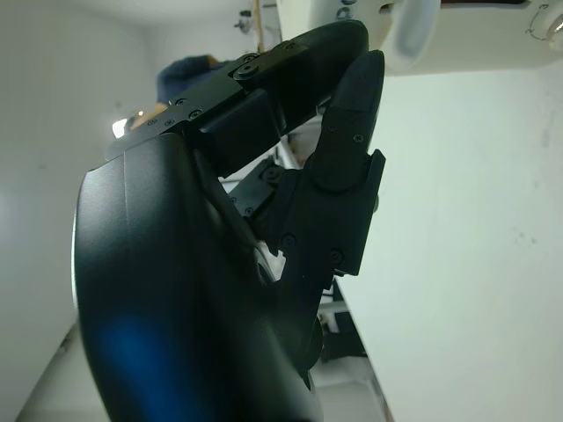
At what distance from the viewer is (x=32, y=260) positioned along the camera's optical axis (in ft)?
7.61

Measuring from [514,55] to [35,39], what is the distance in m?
3.48

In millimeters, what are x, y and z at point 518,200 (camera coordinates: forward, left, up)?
(187, -177, 3)

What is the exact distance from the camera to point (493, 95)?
19.2cm

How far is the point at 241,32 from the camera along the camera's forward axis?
3556mm

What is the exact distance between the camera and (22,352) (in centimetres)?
225.7

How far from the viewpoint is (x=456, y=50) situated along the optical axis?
0.12 m

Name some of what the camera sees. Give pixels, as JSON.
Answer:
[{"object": "white lever", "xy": [409, 36]}]

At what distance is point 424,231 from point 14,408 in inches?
140.90

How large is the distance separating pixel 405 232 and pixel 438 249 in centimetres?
5.7

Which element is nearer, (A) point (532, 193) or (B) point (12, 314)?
(A) point (532, 193)

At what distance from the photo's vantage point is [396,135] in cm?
32.1

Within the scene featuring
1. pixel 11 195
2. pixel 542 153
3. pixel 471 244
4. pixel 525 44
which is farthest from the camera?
pixel 11 195

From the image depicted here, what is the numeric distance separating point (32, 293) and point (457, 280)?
3.23 m

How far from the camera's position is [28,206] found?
2.28 m

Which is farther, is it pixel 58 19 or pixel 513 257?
pixel 58 19

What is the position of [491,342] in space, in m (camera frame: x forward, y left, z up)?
(0.229, -0.193, -0.123)

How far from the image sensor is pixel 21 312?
7.394 feet
